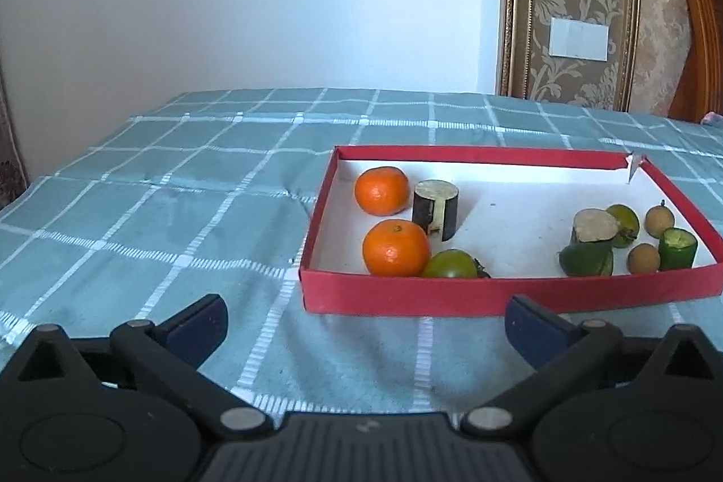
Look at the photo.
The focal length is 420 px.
(1) To push the cucumber stub away from the dark cut cylinder located at (x=435, y=208), which side of the cucumber stub does my hand go on, left or right, from the camera's view?
Solution: Left.
(2) Which direction, right or left, in the image should the cucumber stub be carried to place it onto the dark cut cylinder located at (x=435, y=208)?
Solution: Left.
